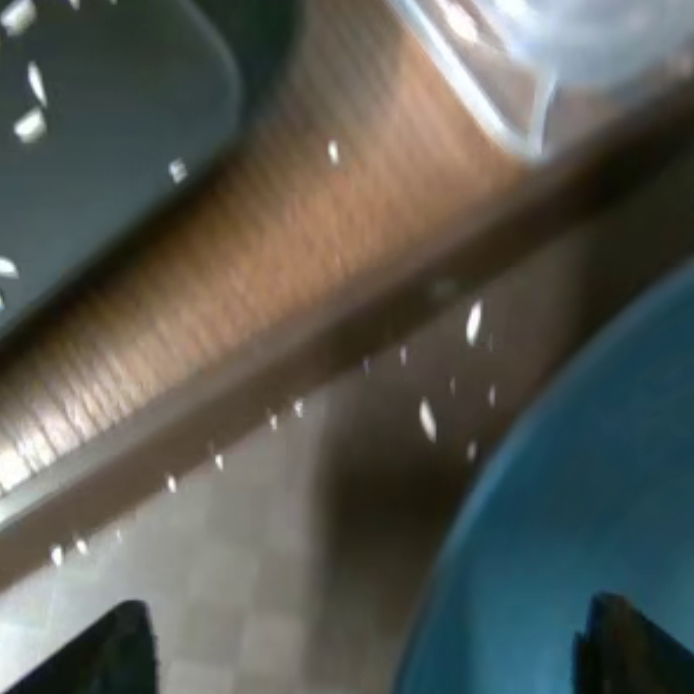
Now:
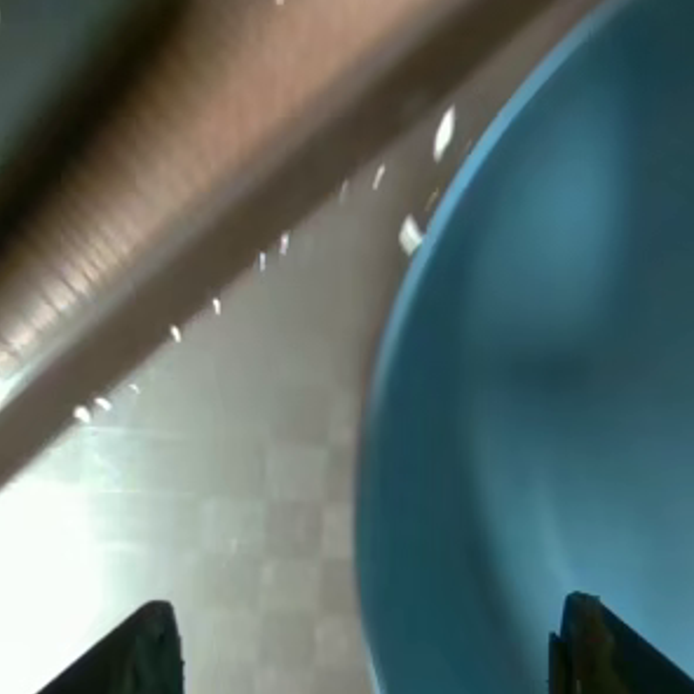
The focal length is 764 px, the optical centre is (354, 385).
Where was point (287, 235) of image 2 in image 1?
[300, 402]
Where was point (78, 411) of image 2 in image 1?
[55, 552]
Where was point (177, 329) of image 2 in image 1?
[173, 480]
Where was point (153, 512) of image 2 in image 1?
hidden
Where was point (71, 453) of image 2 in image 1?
[40, 596]
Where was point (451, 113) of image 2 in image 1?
[479, 305]
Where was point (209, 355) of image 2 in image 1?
[200, 511]
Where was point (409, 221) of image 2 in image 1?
[424, 402]
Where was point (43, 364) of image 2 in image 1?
[25, 496]
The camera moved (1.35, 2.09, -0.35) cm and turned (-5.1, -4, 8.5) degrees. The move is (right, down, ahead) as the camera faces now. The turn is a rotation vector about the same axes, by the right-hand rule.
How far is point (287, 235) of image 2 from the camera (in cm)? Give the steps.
Match in image 1: (300, 402)
Lens distortion: small
Corrected for the turn = (300, 402) rotated by (5.1, 4, -8.5) degrees = (351, 338)
Parallax in y = 338 - 235 = 103 px
Pixels from centre = 338 - 385 = -47 px
Depth = (focal length * move down - pixels from centre * move ahead) / parallax = (764 * 2.09 - (-47) * (-0.35)) / 103 = (1596.76 - 16.45) / 103 = 1580.31 / 103 = 15.3 cm
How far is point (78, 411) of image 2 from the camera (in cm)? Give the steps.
Match in image 1: (55, 552)
Lens distortion: small
Corrected for the turn = (55, 552) rotated by (5.1, 4, -8.5) degrees = (141, 516)
Parallax in y = 516 - 411 = 105 px
Pixels from centre = 516 - 385 = 131 px
Depth = (focal length * move down - pixels from centre * move ahead) / parallax = (764 * 2.09 - 131 * (-0.35)) / 105 = (1596.76 - (-45.85)) / 105 = 1642.61 / 105 = 15.6 cm
